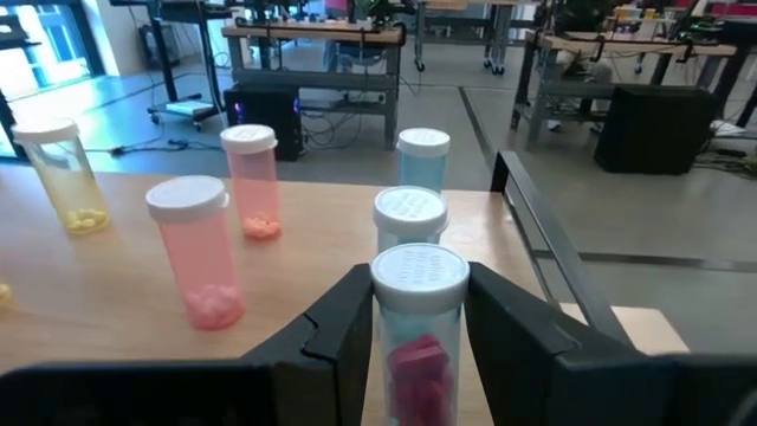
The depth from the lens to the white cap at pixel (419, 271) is 0.101 m.
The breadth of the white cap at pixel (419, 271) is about 0.024 m.
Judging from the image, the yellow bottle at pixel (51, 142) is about 0.064 m long.
